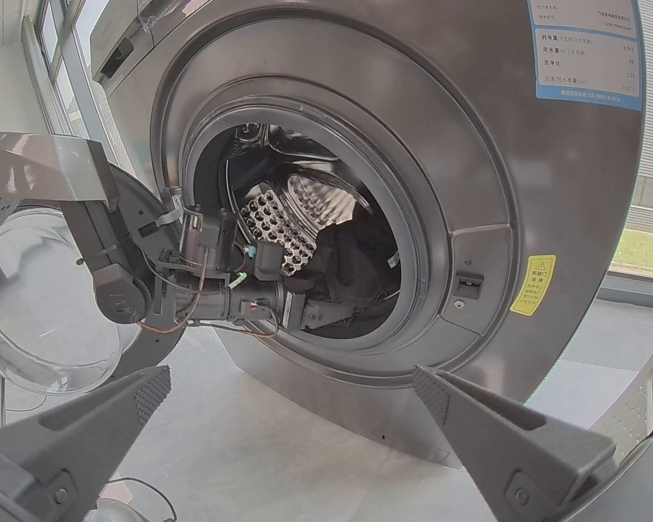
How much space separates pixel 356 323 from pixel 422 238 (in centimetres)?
19.2

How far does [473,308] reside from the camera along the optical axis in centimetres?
20.8

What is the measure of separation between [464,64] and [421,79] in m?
0.026

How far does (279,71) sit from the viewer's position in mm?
164

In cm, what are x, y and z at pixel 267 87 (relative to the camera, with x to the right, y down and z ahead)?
(-4.3, -13.8, 17.7)

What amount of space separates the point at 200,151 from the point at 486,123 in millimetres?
267

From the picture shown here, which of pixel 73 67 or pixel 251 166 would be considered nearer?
pixel 251 166

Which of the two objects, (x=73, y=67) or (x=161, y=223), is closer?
(x=161, y=223)

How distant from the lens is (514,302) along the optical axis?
0.178 m

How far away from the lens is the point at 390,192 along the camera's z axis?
18.3cm

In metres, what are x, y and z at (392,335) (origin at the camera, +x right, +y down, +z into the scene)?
(0.072, 0.080, 0.278)

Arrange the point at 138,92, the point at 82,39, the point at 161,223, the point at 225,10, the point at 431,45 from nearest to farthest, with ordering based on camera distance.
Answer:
the point at 431,45 → the point at 225,10 → the point at 138,92 → the point at 161,223 → the point at 82,39

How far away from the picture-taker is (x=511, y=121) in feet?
0.383

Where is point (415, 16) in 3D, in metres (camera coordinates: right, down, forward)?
(0.054, -0.129, 0.103)

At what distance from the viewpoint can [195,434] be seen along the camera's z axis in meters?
0.533

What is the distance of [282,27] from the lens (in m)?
0.137

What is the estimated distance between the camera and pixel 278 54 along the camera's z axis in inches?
6.07

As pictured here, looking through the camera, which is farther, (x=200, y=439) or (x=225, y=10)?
(x=200, y=439)

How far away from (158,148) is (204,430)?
0.640 metres

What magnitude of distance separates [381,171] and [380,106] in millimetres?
45

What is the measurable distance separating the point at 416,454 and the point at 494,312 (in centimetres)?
41.4

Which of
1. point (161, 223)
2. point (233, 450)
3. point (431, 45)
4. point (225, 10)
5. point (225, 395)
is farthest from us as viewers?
point (225, 395)

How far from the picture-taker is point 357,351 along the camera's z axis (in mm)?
330
